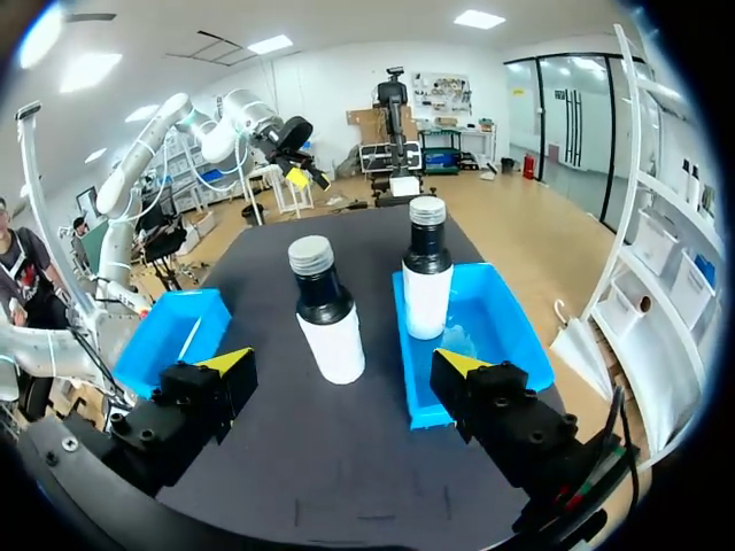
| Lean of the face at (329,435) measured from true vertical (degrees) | 90 |
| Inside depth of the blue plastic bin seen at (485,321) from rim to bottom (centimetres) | 6.8 |
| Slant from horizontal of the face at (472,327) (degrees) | 2 |
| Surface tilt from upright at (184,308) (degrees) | 7 |
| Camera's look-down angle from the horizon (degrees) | 37 |
